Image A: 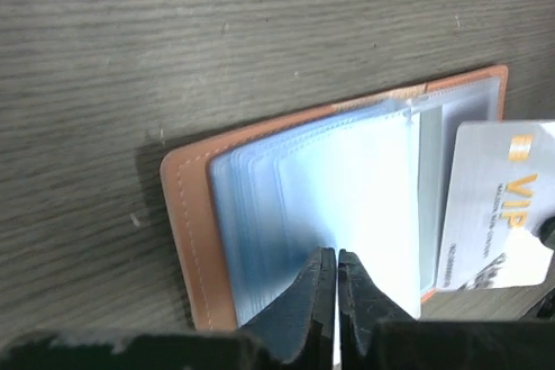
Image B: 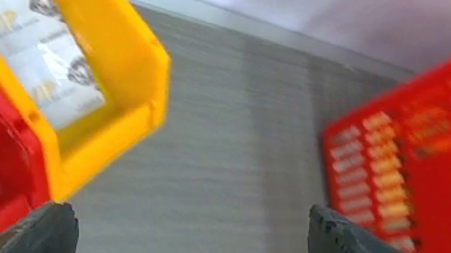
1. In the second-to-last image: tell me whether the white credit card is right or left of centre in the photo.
right
